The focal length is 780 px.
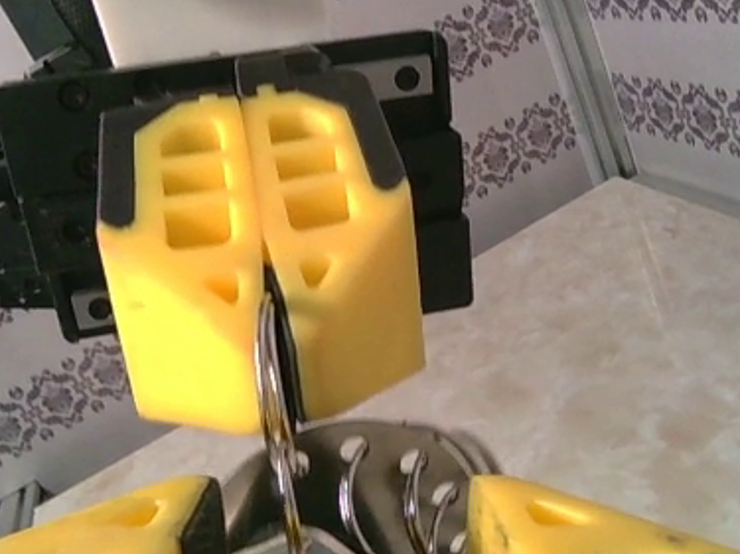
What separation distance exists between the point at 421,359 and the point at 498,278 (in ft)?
2.177

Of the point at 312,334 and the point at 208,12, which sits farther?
the point at 208,12

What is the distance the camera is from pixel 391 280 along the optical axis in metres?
0.120

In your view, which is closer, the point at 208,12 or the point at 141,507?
the point at 141,507

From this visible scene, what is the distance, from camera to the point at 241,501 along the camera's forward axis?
0.342 ft

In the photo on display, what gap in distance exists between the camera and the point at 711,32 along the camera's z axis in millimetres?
661

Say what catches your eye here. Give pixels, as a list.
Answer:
- thin metal keyring (275, 438)

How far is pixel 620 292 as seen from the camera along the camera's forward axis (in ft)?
2.241

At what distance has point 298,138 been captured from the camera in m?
0.143

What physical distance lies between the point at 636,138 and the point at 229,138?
798 mm

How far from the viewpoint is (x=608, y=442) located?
1.796 feet

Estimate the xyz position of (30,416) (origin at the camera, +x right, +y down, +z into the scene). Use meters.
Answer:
(-0.350, 0.144, 0.796)

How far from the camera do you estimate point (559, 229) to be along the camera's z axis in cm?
81.8

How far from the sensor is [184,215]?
12.3 cm

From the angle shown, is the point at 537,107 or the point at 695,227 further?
the point at 537,107

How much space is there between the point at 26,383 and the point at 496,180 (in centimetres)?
54.6

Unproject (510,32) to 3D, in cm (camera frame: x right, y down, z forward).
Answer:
(15.0, -26.4, 82.4)

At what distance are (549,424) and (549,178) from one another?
0.392 meters
